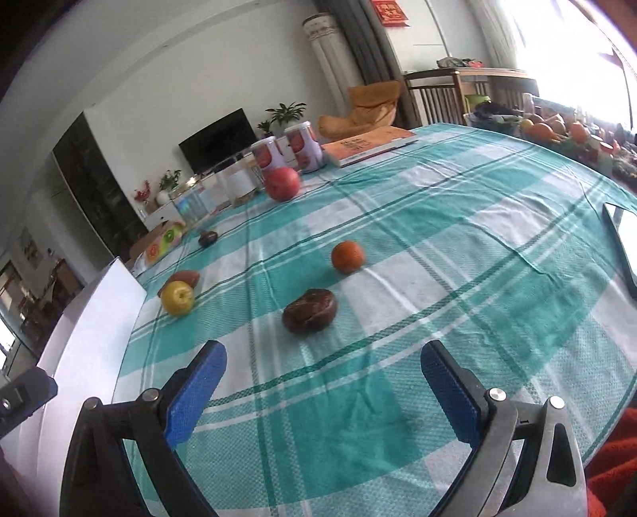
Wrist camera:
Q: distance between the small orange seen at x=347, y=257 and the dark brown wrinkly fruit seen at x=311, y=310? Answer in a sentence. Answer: The vector from the small orange seen at x=347, y=257 to the dark brown wrinkly fruit seen at x=311, y=310 has a length of 7.0 centimeters.
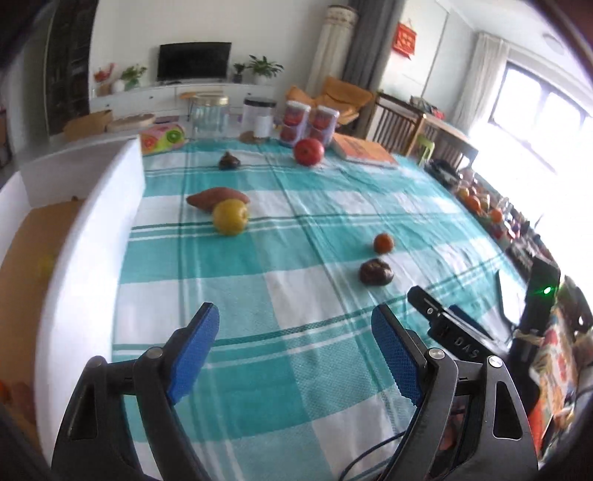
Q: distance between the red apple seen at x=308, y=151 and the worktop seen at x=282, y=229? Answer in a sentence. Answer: The vector from the red apple seen at x=308, y=151 to the worktop seen at x=282, y=229 has a length of 23.5 centimeters.
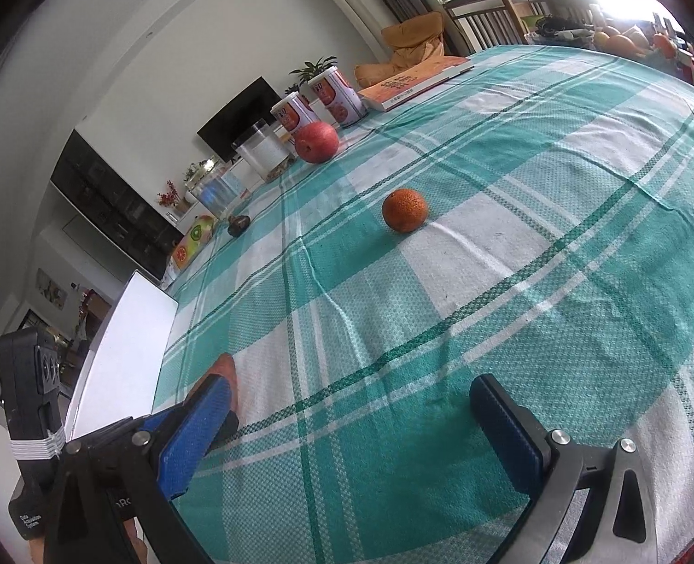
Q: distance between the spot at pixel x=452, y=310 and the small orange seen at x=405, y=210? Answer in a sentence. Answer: The vector from the spot at pixel x=452, y=310 to the small orange seen at x=405, y=210 has a length of 7.9 centimeters.
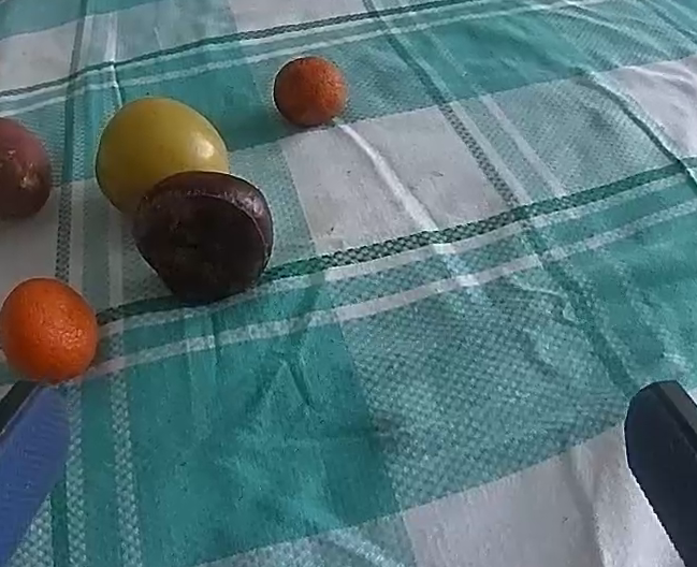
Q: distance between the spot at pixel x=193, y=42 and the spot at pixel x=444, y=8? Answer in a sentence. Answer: The vector from the spot at pixel x=193, y=42 to the spot at pixel x=444, y=8 has a length of 14.4 centimeters.
